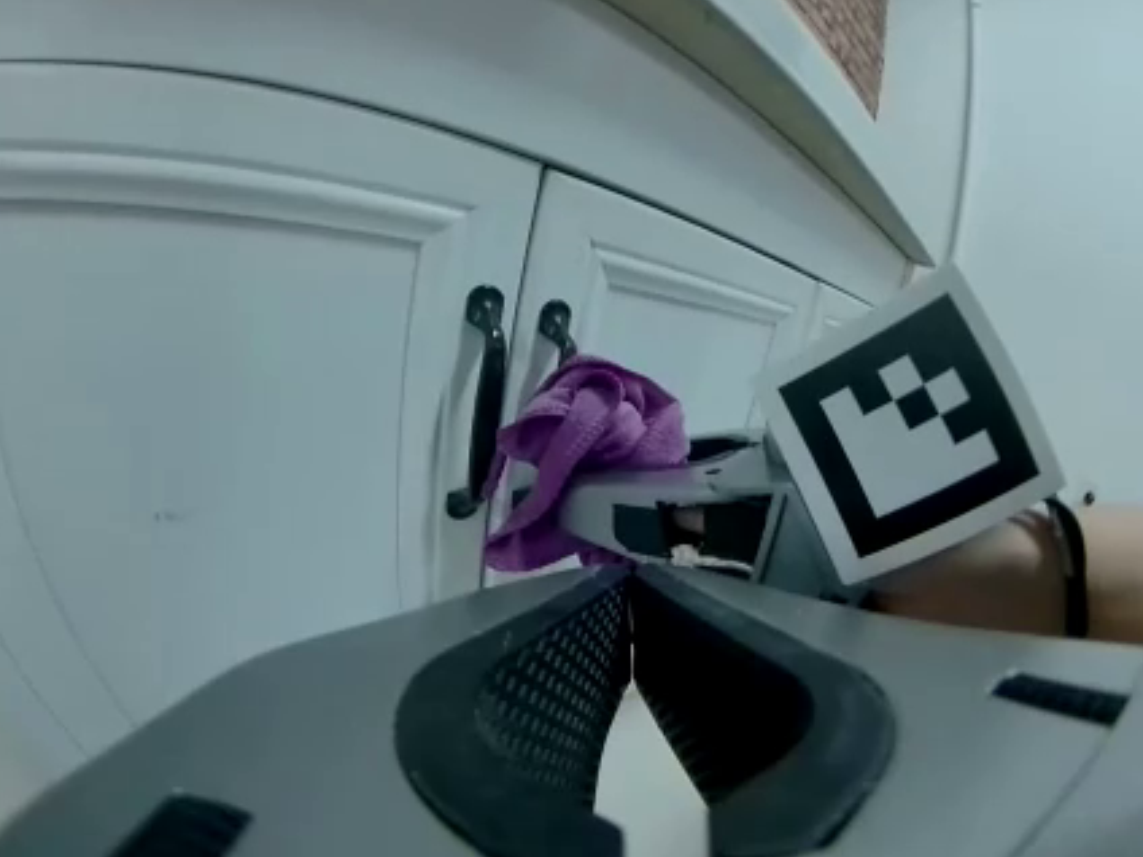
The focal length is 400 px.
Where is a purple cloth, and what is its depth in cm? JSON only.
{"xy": [599, 413], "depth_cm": 16.9}
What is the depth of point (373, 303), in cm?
15.4
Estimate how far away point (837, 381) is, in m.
0.10
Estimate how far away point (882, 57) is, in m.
1.23
